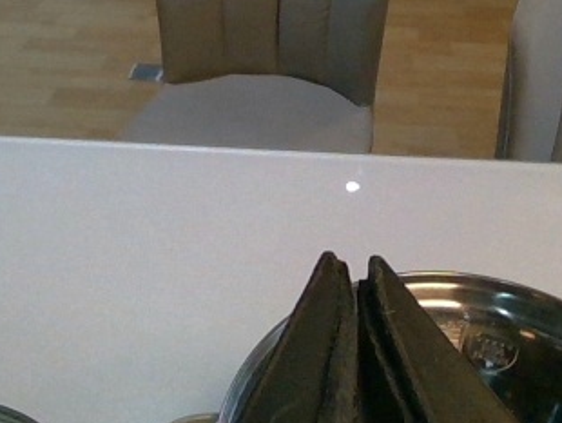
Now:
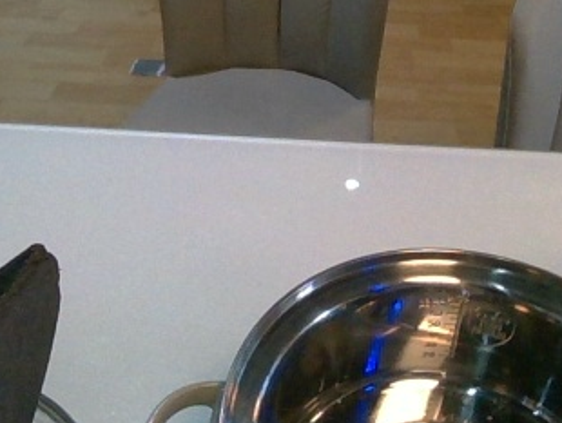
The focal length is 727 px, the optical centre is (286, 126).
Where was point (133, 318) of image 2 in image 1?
[127, 337]
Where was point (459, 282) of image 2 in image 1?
[460, 306]
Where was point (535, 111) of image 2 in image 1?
[536, 119]
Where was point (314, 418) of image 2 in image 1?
out of view
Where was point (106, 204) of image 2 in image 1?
[100, 218]
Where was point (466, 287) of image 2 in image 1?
[468, 312]
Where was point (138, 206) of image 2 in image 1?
[133, 220]
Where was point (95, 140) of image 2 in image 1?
[90, 152]
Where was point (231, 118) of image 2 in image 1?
[229, 125]
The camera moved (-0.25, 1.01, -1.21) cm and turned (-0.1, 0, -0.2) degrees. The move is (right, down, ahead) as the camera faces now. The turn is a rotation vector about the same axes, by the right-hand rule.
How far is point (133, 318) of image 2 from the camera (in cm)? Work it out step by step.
In image 1: (127, 337)
Lens distortion: small
Corrected for the turn = (127, 337) rotated by (0.1, 0, 0.2) degrees = (126, 335)
Shift in y = 335 − 318 = 17 px
Pixels from centre = 335 − 126 = 209 px
Depth = (focal length × move down − pixels from centre × move ahead) / shift = (727 × 1.01 − 209 × (-1.21)) / 17 = (734.27 − (-252.89)) / 17 = 987.16 / 17 = 58.1 cm
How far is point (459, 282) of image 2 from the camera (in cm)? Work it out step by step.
In image 1: (460, 306)
Lens distortion: small
Corrected for the turn = (460, 306) rotated by (0.1, 0, 0.2) degrees = (459, 305)
Shift in y = 305 − 282 = 23 px
Pixels from centre = 305 − 126 = 179 px
Depth = (focal length × move down − pixels from centre × move ahead) / shift = (727 × 1.01 − 179 × (-1.21)) / 23 = (734.27 − (-216.59)) / 23 = 950.86 / 23 = 41.3 cm
